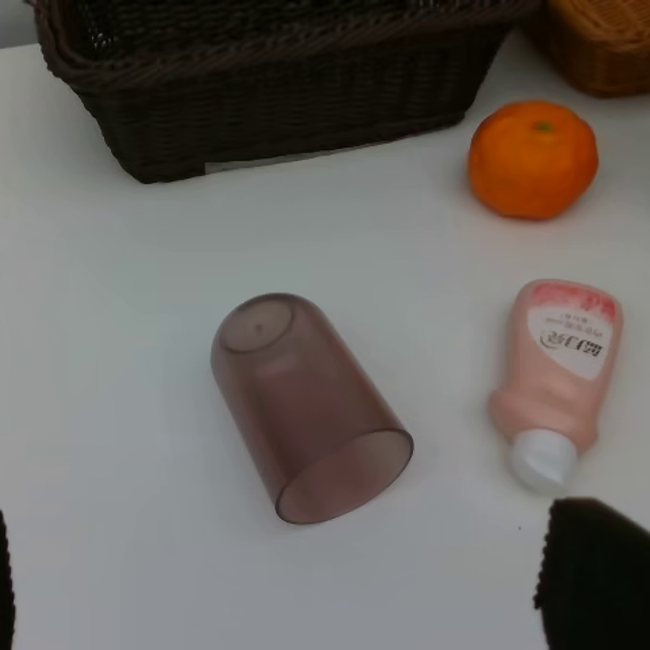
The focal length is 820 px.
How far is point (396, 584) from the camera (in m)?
0.340
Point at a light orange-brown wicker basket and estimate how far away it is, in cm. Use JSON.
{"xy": [612, 48], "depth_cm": 47.1}
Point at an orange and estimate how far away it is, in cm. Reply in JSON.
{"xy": [534, 156], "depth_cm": 44.0}
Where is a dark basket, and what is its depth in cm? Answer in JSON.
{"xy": [191, 84], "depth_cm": 43.8}
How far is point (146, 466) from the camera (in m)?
0.379
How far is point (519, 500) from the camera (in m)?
0.363
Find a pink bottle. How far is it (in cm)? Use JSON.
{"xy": [566, 324], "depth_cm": 37.6}
